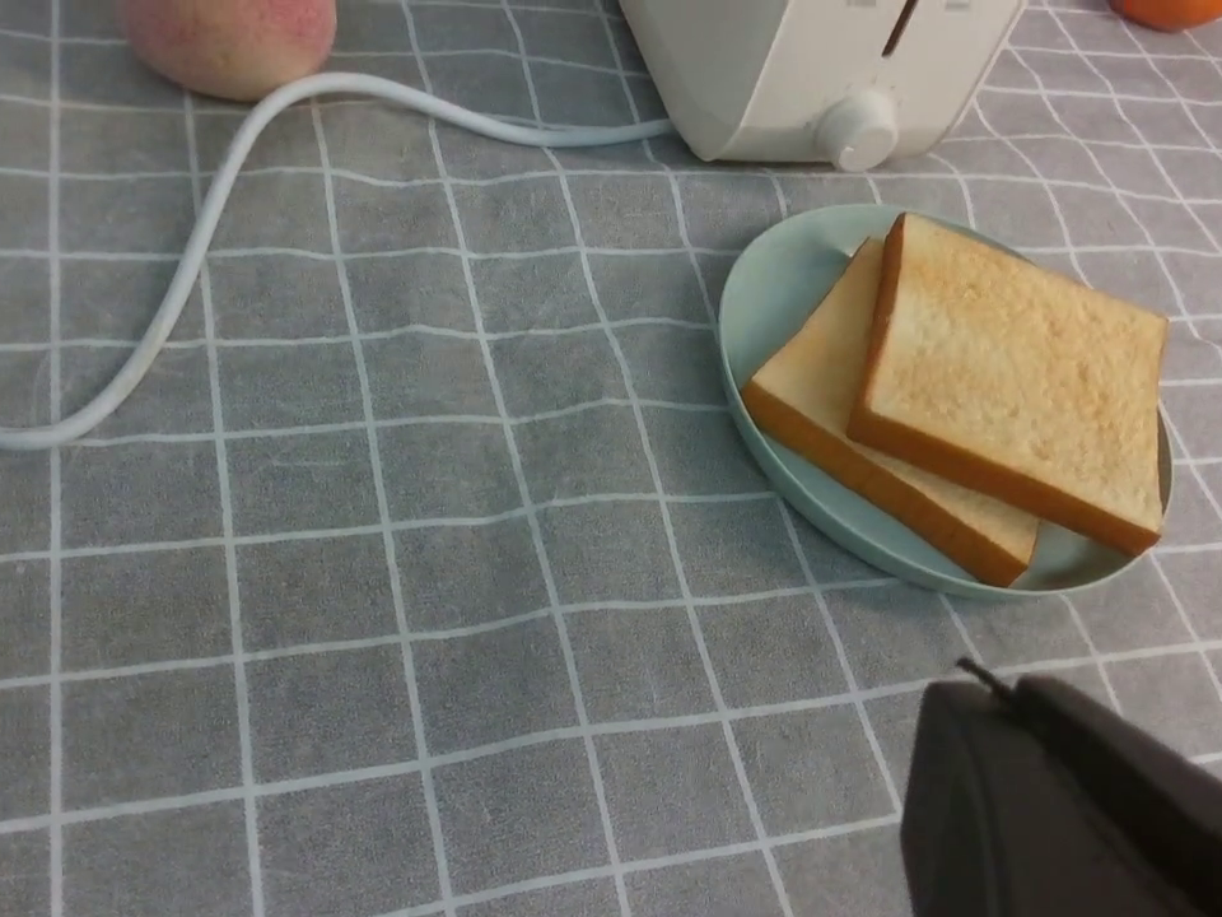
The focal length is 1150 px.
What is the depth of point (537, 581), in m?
0.35
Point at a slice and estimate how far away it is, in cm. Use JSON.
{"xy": [1013, 373], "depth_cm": 40.9}
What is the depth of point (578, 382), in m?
0.40
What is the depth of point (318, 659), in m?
0.32
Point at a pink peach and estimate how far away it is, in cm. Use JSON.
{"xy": [232, 49], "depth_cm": 40.0}
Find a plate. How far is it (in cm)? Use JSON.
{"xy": [787, 269], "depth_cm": 44.3}
